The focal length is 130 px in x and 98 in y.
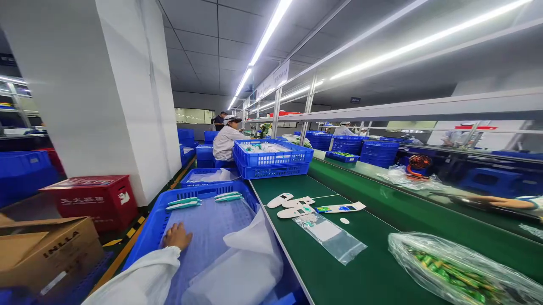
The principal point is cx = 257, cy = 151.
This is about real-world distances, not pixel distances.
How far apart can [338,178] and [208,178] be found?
0.83m

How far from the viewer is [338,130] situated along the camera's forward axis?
5.632 feet

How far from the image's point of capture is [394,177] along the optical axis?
655 mm

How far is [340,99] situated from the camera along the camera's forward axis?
1.83m

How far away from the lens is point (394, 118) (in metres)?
1.55

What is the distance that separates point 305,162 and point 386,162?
1.26 metres

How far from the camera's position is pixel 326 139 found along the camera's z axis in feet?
6.43

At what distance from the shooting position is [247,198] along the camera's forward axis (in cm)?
59.6

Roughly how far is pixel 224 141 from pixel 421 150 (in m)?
1.88

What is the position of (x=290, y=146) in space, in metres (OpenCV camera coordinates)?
(0.213, -0.039, 0.851)

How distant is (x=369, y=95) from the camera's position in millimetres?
1471

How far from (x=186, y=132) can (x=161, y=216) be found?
3.934 ft

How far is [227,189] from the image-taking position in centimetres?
63.8

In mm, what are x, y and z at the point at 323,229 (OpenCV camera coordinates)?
(179, 286, 357)

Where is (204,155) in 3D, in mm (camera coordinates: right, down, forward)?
(-500, 57, 1230)

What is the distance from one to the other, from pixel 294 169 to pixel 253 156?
249 mm

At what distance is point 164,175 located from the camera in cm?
89.3

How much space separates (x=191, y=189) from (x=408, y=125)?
2.19 meters
